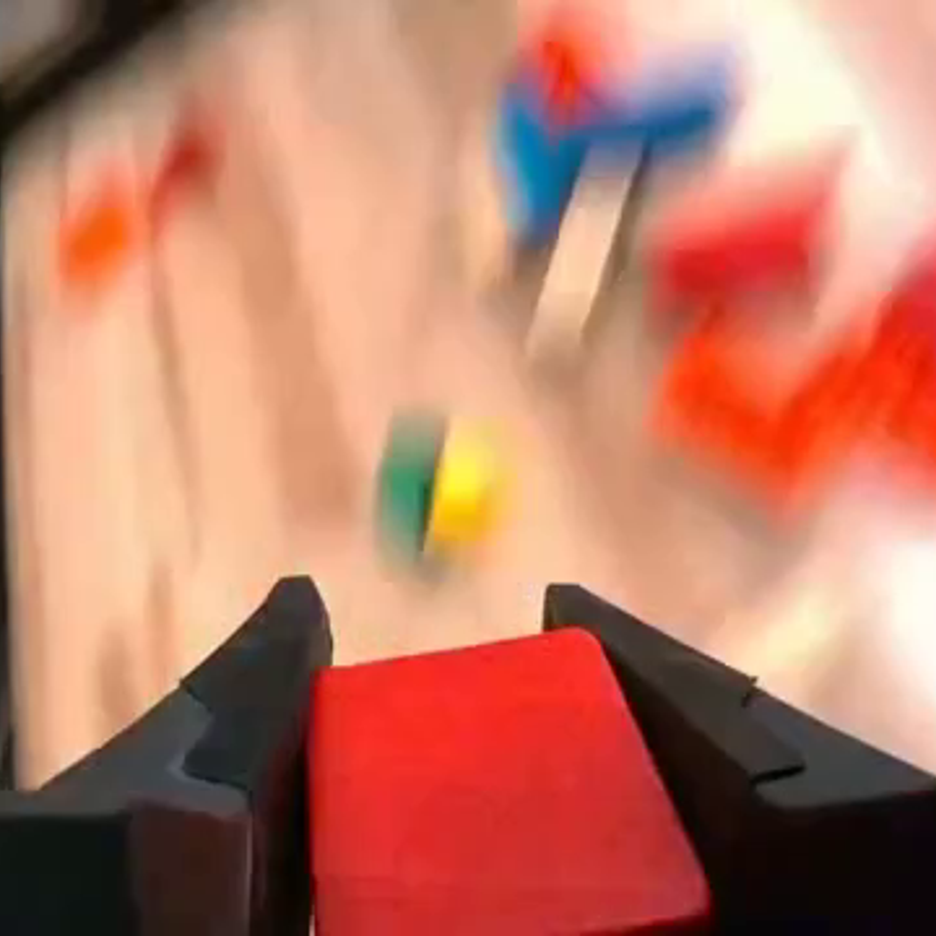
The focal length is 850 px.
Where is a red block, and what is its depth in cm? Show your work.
Position in the image: (492, 809)
Edges: (310, 794), (658, 779)
Size in the image = √((658 − 310)² + (794 − 779)²) = 348 px
True size ≈ 2.9 cm
Distance = focal length × true size / size in the image = 850 × 2.9 / 348 = 7.1 cm
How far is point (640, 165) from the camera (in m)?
0.364
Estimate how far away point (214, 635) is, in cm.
41.4
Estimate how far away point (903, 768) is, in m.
0.062
